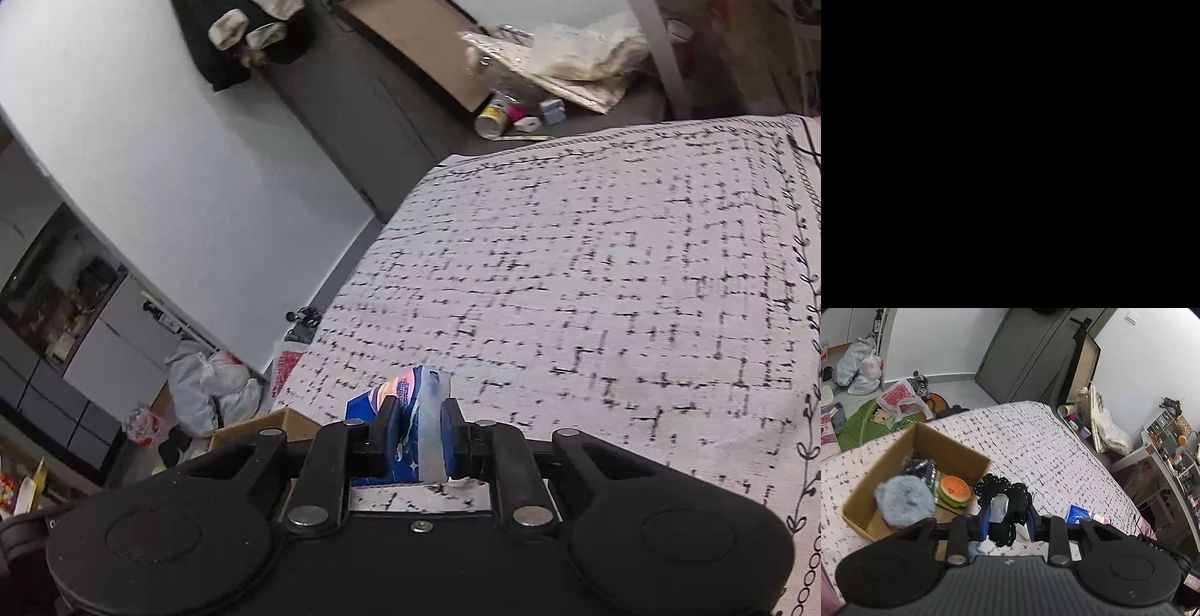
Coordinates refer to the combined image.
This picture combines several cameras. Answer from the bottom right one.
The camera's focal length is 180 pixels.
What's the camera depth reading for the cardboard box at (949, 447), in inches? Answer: around 11.3 in
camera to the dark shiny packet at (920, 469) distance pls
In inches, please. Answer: around 10.9 in
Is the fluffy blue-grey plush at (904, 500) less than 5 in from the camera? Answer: no
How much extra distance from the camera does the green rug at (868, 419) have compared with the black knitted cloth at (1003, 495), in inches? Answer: around 25.0 in
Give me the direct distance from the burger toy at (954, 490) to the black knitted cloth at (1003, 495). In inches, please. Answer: around 6.6 in
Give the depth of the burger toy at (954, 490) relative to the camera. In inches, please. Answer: around 11.3 in
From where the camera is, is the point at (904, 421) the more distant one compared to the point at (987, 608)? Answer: yes
